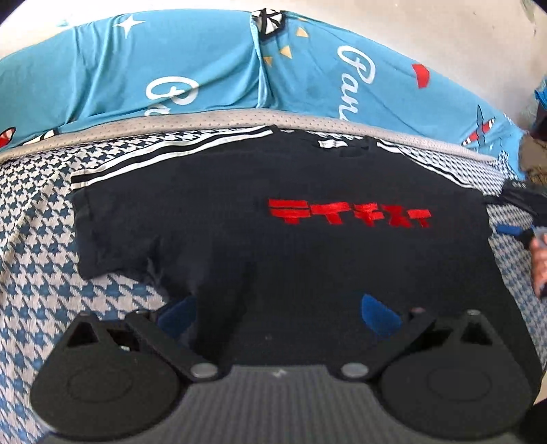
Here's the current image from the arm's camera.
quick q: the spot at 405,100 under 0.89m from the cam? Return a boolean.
True
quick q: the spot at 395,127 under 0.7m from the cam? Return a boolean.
True
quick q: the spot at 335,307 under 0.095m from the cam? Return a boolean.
False
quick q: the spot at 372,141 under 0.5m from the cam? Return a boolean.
True
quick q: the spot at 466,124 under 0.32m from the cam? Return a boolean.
False
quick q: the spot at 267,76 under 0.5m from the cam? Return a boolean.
True
